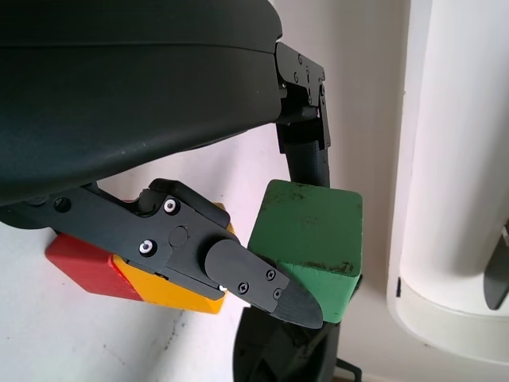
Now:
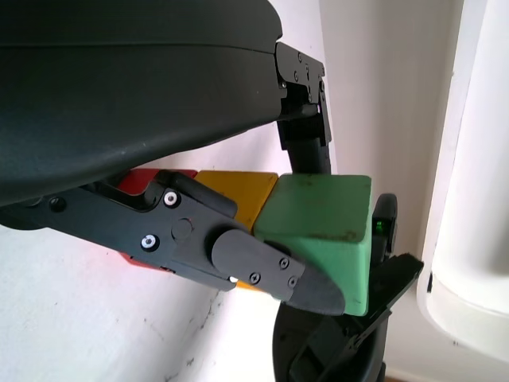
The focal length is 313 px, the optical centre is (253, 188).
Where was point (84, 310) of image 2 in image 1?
[39, 342]
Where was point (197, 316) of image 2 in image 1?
[161, 338]
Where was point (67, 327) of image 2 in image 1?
[20, 361]
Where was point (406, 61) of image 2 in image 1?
[360, 82]
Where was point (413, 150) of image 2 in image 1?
[373, 163]
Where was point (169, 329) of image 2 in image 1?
[130, 353]
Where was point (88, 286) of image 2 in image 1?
[43, 318]
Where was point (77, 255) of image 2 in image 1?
[30, 290]
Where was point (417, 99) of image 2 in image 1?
[373, 116]
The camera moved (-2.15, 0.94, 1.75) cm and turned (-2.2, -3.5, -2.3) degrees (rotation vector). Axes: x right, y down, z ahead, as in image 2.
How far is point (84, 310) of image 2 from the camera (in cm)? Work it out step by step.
Match in image 1: (39, 342)
Lens distortion: small
With the camera's turn undone = (39, 342) rotated by (2.2, 3.5, 2.3) degrees = (64, 314)
Shift in x = 64 − 84 = -20 px
Pixels from centre = 64 − 253 = -189 px
Depth = (focal length × move right − pixels from centre × move ahead) ÷ shift = (313 × (-2.15) − (-189) × 1.75) ÷ (-20) = (-672.95 − (-330.75)) ÷ (-20) = -342.2 ÷ (-20) = 17.1 cm
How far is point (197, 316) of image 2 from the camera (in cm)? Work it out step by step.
Match in image 1: (161, 338)
Lens distortion: small
With the camera's turn undone = (161, 338) rotated by (2.2, 3.5, 2.3) degrees = (177, 318)
Shift in x = 177 − 197 = -20 px
Pixels from centre = 177 − 253 = -76 px
Depth = (focal length × move right − pixels from centre × move ahead) ÷ shift = (313 × (-2.15) − (-76) × 1.75) ÷ (-20) = (-672.95 − (-133)) ÷ (-20) = -539.95 ÷ (-20) = 27.0 cm
